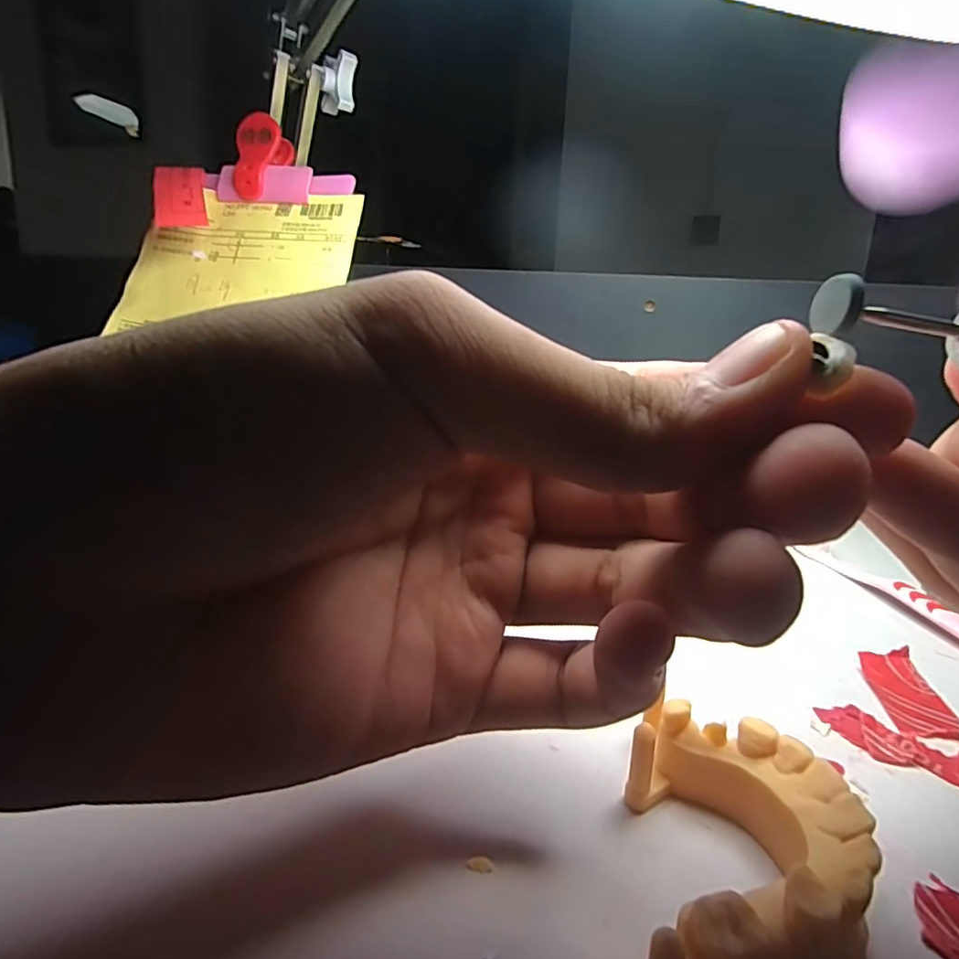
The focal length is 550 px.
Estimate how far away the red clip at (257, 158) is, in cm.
38.8
